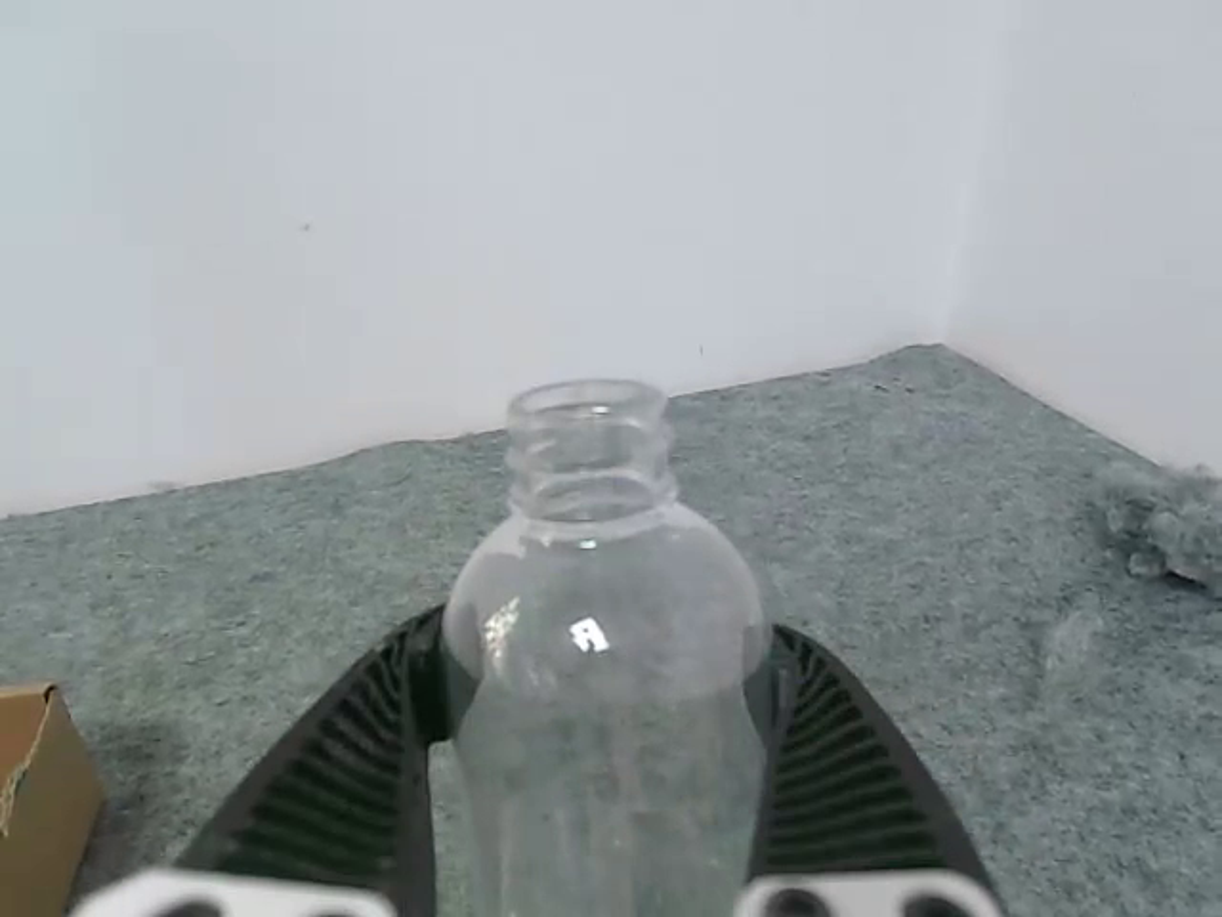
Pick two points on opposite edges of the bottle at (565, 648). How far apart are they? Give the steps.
Actual size ≈ 4.4 cm
Edges: (445, 648), (766, 648)
Size in pixels = 766 − 445 = 321 px
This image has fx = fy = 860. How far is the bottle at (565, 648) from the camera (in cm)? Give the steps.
Distance from the camera = focal length × actual size / size in pixels = 860 × 4.4 / 321 = 11.8 cm
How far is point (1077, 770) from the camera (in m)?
0.313
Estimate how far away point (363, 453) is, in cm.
51.1
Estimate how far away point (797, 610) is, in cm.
39.0
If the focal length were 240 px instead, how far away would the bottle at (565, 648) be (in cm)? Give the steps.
Distance from the camera = focal length × actual size / size in pixels = 240 × 4.4 / 321 = 3.3 cm
